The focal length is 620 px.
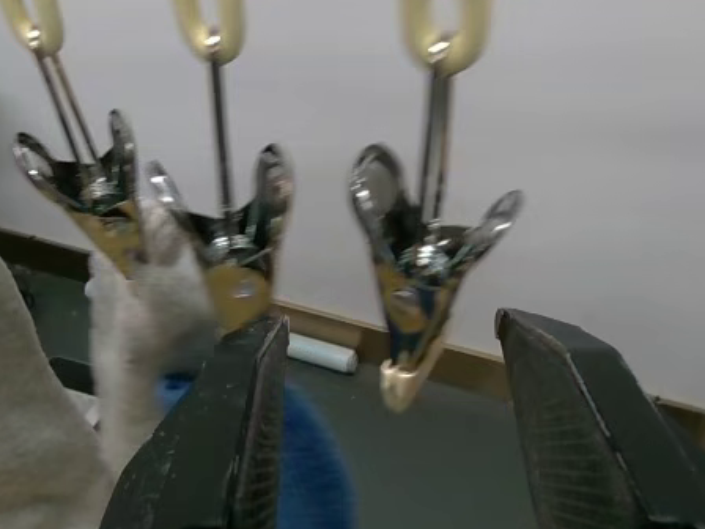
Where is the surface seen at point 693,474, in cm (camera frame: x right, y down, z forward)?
(3.5, 2.2, 6.3)

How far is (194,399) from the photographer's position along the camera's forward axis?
7.5 cm

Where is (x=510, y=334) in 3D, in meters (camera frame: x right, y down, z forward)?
(0.026, 0.011, 0.101)

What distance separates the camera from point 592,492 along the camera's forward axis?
0.226 ft

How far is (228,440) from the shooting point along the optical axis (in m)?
0.068

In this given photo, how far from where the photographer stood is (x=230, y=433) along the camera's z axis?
0.225 ft

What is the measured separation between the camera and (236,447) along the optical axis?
0.067 metres

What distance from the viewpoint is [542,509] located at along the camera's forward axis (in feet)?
0.275

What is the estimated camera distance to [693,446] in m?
0.067

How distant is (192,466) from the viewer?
0.212 ft

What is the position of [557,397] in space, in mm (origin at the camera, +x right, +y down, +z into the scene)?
(26, 17, 79)

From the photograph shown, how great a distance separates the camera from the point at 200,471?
6.4 cm

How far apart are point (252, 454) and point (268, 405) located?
11 millimetres

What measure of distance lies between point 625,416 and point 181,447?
0.050 meters
